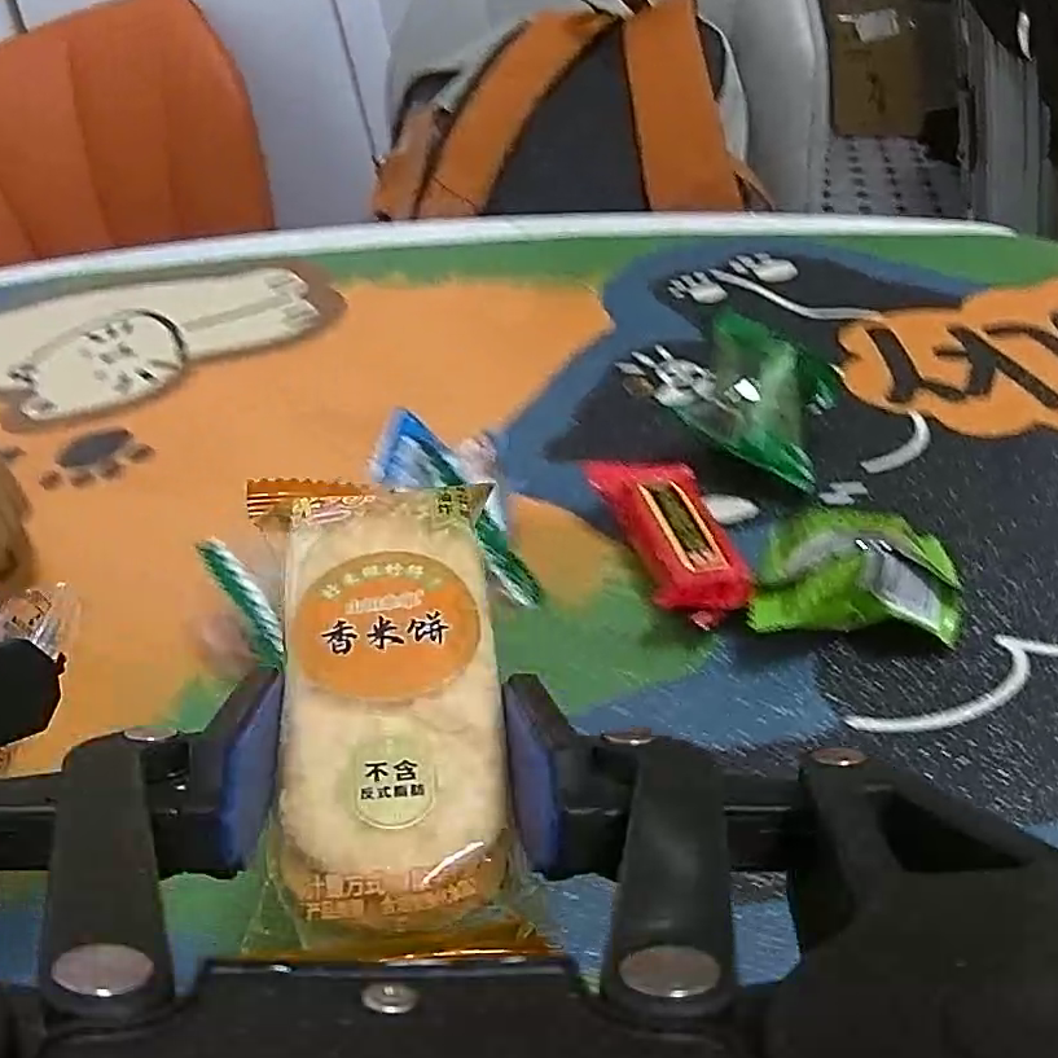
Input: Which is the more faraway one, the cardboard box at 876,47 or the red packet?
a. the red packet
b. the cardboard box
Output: b
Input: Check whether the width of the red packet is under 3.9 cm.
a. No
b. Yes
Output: b
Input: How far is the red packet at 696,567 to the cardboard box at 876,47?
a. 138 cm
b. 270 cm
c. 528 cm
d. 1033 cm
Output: b
